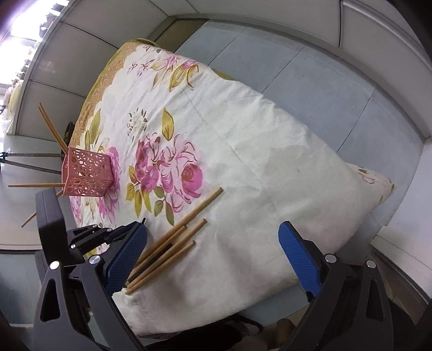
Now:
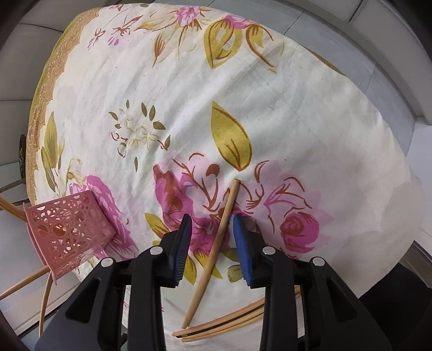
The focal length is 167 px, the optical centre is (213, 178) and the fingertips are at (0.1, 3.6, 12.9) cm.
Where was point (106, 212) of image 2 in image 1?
[112, 168]
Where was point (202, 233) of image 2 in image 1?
[147, 175]
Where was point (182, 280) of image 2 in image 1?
[134, 214]
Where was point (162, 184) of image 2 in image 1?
[139, 148]
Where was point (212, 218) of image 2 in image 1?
[153, 165]
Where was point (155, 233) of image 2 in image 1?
[130, 178]
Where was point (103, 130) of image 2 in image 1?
[124, 122]
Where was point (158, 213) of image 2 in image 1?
[134, 164]
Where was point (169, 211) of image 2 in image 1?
[138, 162]
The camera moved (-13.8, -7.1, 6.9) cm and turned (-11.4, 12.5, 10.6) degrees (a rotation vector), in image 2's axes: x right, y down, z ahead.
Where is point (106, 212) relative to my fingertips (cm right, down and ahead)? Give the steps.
Match in image 1: (112, 168)
Lens distortion: too large to triangulate
Depth by eye ≈ 16.9 cm
Right of the camera ≈ -13.0 cm
Down from the camera ≈ 4.1 cm
From the fingertips = (right, down, depth) − fingertips = (-13.0, 4.1, 16.9) − (0.1, 3.6, 12.9) = (-13.1, 0.5, 4.0) cm
Would closing now pinch that exact spot? no
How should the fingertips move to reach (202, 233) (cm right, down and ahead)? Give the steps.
Match in image 1: (147, 175)
Lens distortion: small
Corrected for the turn = (147, 175) rotated by (11.4, -12.5, -10.6) degrees = (96, 157)
Shift in x = 96 − 202 = -106 px
Pixels from centre = 96 − 213 = -117 px
Depth = (focal length × move right − pixels from centre × move ahead) ÷ shift = (167 × (-13.8) − (-117) × 6.9) ÷ (-106) = (-2304.6 − (-807.3)) ÷ (-106) = -1497.3 ÷ (-106) = 14.1 cm
Right of the camera ≈ -0.9 cm
Down from the camera ≈ 4.8 cm
From the fingertips = (right, down, depth) − fingertips = (-0.9, 4.8, 14.1) − (0.1, 3.6, 12.9) = (-1.0, 1.2, 1.2) cm
Would closing now pinch that exact spot? maybe
